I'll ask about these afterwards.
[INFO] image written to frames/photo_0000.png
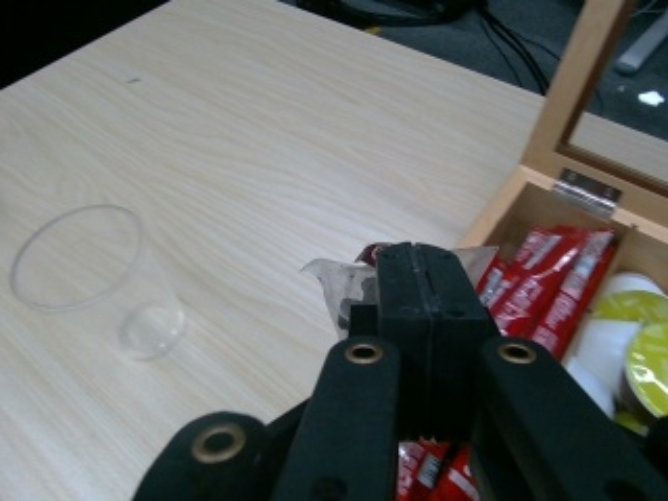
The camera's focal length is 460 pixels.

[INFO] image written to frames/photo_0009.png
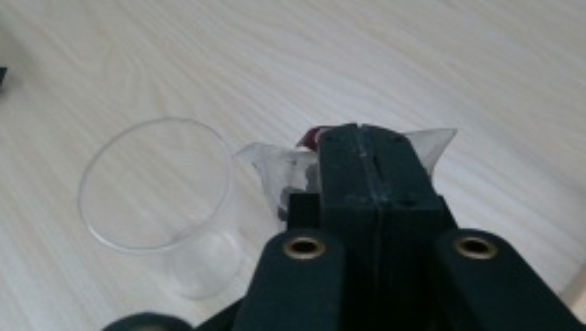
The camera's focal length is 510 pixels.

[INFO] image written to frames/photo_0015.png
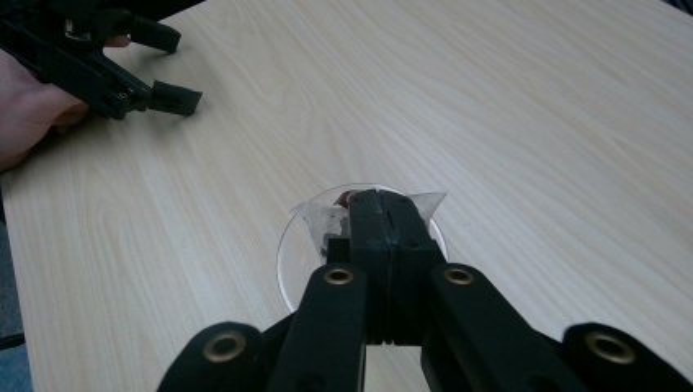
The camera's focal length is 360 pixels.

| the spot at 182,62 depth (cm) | 35.3 |
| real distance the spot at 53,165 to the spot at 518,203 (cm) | 38.0 |
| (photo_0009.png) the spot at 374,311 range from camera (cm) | 8.5 |
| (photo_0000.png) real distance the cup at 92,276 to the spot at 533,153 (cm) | 29.7 |
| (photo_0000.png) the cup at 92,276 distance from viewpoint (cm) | 30.8 |
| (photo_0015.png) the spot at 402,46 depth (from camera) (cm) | 33.8 |
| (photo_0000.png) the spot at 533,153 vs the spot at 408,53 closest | spot at 533,153 |
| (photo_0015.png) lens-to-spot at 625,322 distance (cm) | 21.1 |
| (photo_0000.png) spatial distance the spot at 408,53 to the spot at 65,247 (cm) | 39.6 |
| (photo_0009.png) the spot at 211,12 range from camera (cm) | 43.0 |
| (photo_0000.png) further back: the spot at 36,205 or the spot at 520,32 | spot at 520,32 |
